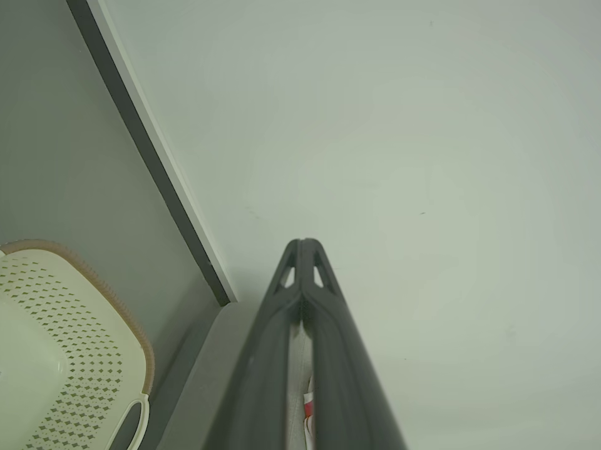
<question>From this vantage point, how far off is pixel (80, 62)? Reply in plain English.</question>
<answer>Looks like 55.3 centimetres.</answer>
<question>From this vantage point, how far off is the wall at (461, 156)? Reply in plain English.</question>
<answer>It's about 56.8 centimetres away.</answer>
